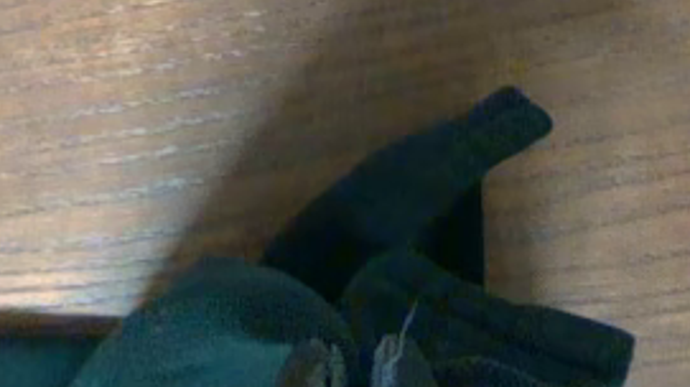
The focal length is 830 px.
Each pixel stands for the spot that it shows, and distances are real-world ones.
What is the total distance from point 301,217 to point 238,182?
0.019 m

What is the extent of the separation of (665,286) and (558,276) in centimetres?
2.7

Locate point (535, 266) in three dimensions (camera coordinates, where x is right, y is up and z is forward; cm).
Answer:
(4.9, -1.8, 21.5)

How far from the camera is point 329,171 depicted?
0.217m

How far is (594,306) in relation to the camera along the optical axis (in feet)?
0.704

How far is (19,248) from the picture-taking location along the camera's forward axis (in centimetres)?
23.0

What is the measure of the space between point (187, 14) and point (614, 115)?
0.113 meters

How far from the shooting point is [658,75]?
0.204 metres

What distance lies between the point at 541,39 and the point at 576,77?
0.043 feet

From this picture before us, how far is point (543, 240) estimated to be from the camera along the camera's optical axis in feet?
0.700

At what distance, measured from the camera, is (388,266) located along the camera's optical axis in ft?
0.682

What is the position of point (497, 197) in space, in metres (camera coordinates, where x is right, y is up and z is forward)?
(0.039, -0.001, 0.213)

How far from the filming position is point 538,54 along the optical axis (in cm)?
20.6

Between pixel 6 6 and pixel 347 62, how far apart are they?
3.69 inches

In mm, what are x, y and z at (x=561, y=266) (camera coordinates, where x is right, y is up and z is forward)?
(56, -18, 214)

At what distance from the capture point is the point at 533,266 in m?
0.215

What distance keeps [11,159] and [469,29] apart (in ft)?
0.420

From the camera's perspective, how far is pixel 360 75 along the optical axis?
0.696ft
